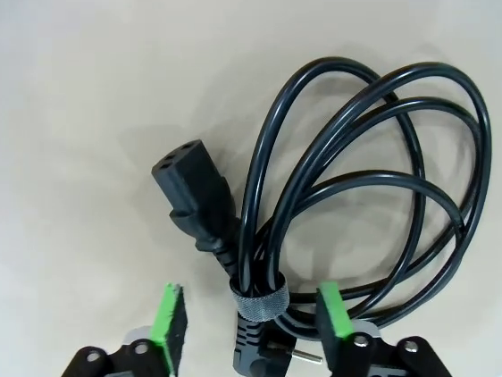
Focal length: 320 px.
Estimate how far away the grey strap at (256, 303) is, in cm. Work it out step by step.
Physical size ≈ 2.2 cm
Opposite edges: (237, 305), (288, 300)
Size in pixels = √((288 − 237)² + (305 − 300)²) = 51 px
Distance = focal length × physical size / size in pixels = 320 × 2.2 / 51 = 13.8 cm
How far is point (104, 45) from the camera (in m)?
0.11
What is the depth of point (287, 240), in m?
0.15
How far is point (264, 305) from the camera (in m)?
0.13
